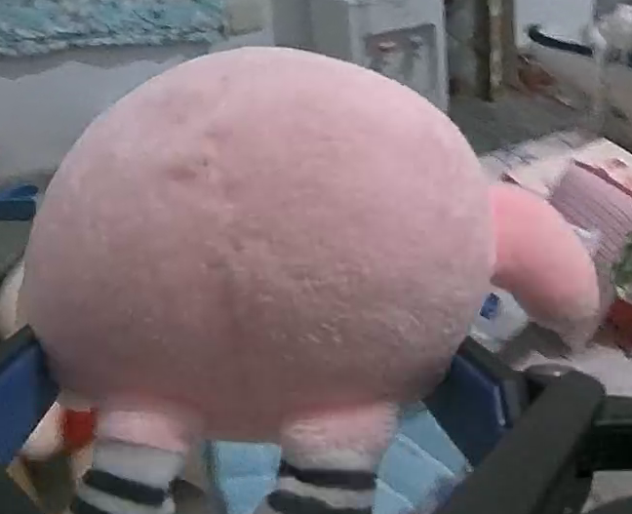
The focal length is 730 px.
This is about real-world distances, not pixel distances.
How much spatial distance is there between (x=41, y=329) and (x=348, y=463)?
58 mm

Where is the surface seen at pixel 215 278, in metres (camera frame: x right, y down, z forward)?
(-0.015, 0.003, 0.111)

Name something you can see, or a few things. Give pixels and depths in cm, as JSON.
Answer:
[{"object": "round pink plush toy", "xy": [262, 229], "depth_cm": 10.9}]

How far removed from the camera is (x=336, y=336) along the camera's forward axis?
11.3cm

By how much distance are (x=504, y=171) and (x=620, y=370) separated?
282mm

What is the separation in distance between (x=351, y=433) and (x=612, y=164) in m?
0.512

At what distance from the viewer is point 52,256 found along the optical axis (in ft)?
0.390

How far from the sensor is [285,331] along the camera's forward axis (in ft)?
0.369

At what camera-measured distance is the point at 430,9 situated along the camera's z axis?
66.92 inches

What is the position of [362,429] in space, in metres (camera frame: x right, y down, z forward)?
(0.008, 0.028, 0.117)

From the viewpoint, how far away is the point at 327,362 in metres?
0.114

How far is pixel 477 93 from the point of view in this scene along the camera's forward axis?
1976 mm

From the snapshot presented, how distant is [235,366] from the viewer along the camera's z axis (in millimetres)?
115

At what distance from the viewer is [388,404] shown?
0.394 ft

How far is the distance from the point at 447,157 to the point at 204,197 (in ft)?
0.131
